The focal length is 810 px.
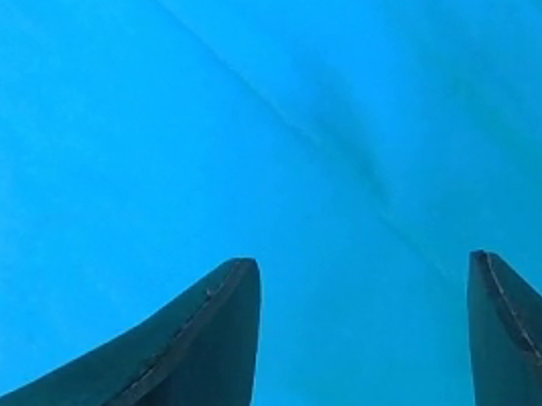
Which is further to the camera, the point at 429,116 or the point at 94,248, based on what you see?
the point at 94,248

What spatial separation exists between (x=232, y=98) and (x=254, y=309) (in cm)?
12.2

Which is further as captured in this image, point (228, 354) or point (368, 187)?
point (368, 187)

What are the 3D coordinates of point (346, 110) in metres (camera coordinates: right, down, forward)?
(0.023, -0.027, 0.236)

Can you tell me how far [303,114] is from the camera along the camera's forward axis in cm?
24.3

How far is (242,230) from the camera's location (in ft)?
0.83

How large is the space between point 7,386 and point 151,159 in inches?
3.96

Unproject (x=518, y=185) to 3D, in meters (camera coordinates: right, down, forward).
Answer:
(0.068, -0.005, 0.214)

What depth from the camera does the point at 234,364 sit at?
5.13 inches

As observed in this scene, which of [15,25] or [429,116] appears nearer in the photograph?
[429,116]

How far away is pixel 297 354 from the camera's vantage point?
24.8 centimetres

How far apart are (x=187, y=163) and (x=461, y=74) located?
93 mm

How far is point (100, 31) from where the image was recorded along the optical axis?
275 millimetres

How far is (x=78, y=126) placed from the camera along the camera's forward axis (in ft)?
0.92

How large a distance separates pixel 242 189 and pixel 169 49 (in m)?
0.05

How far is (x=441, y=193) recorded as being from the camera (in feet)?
0.73

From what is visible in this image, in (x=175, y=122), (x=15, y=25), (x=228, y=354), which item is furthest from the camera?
(x=15, y=25)

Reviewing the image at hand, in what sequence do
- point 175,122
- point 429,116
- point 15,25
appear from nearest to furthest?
point 429,116 → point 175,122 → point 15,25

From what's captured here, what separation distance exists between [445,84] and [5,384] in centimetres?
18.9

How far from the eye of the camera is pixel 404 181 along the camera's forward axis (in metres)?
0.23

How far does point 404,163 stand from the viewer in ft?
0.75

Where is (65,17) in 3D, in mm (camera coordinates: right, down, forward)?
(-68, -63, 282)

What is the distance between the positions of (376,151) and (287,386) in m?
0.08
